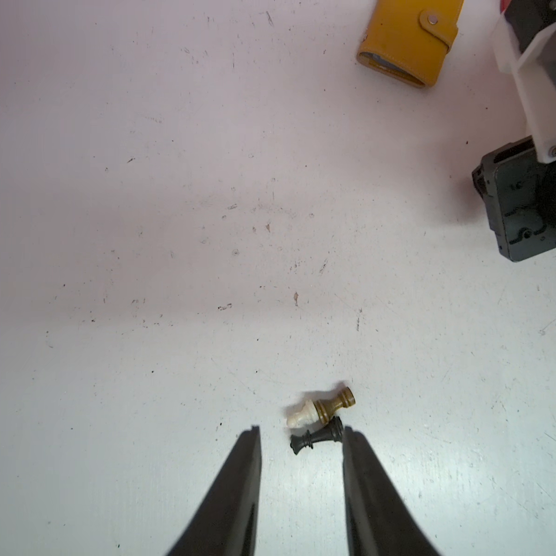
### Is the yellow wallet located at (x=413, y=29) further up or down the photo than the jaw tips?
up

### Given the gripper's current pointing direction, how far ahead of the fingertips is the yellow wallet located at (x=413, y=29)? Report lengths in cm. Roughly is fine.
29 cm

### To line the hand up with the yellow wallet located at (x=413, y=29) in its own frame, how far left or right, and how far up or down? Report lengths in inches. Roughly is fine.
right by 4 in / up by 6 in

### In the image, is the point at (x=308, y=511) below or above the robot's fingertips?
below

